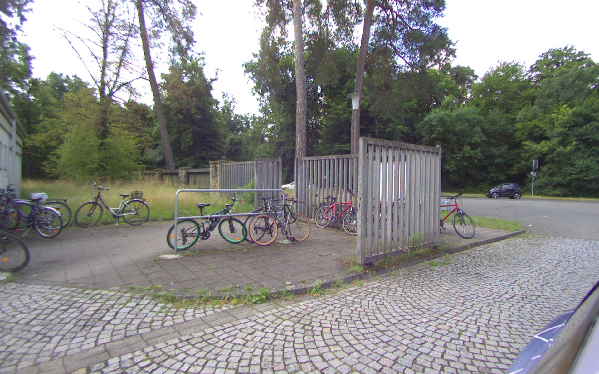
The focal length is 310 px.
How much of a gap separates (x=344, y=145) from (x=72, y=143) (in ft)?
86.3

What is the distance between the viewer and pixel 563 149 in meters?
35.4

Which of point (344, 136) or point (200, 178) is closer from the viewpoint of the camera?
point (200, 178)

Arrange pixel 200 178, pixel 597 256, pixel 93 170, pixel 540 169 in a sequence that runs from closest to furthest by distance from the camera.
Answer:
1. pixel 597 256
2. pixel 200 178
3. pixel 93 170
4. pixel 540 169

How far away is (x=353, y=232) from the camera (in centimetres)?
873

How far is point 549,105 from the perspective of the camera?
3934 cm

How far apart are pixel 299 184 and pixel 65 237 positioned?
21.7 feet

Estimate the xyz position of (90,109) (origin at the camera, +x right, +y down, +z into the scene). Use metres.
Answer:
(-15.19, -5.27, 22.93)

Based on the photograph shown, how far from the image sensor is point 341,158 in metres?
9.24

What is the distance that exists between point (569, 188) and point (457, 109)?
1500cm

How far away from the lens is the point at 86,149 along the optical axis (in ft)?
81.5

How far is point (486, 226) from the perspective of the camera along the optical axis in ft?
35.7

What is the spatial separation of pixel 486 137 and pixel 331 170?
130 feet

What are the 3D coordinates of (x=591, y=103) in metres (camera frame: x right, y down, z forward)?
(33.99, -8.81, 35.49)

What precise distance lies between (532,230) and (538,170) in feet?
116

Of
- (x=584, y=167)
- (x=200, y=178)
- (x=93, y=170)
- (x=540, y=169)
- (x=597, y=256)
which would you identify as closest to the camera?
(x=597, y=256)

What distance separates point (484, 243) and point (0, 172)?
15.9 m

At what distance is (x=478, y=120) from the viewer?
4272 centimetres

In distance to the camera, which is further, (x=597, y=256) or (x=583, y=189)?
(x=583, y=189)

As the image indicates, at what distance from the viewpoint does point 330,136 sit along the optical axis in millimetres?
42844

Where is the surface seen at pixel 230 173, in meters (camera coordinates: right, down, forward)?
(-3.13, -0.46, 14.92)

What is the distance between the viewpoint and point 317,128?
4222 cm
